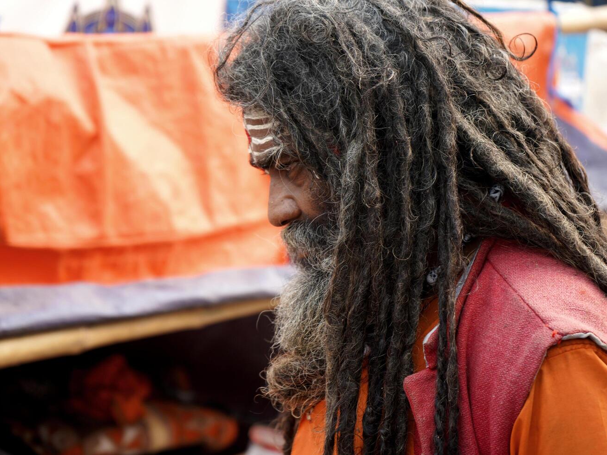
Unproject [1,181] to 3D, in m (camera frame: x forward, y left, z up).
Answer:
(2.03, 1.00, 0.15)

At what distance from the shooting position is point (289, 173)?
1348 mm

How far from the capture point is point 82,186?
7.18 feet

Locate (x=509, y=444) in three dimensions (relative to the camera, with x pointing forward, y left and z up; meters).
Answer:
(0.96, -0.33, -0.34)

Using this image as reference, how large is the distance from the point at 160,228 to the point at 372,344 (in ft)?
4.44

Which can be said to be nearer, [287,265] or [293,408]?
[293,408]

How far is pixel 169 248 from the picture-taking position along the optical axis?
237cm

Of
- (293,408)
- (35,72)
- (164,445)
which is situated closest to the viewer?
(293,408)

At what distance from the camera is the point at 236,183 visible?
2492 mm

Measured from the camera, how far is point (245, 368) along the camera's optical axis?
3.56 meters

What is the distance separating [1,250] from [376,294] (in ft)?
5.02

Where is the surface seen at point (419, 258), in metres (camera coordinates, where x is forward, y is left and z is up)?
(1.12, -0.21, -0.06)

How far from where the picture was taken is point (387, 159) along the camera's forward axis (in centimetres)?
117

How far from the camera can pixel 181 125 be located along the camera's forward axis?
2.40m

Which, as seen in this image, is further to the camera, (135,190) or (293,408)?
(135,190)

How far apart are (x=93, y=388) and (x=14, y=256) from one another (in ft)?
3.75

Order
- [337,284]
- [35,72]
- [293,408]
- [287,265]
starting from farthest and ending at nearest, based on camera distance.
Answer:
[287,265] > [35,72] > [293,408] > [337,284]

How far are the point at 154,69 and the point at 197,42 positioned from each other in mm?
208

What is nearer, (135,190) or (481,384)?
(481,384)

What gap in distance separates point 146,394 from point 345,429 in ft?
7.58

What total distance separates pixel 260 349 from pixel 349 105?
97.8 inches

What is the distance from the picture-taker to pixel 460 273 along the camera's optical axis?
3.73 ft

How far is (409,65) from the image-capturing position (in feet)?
3.86
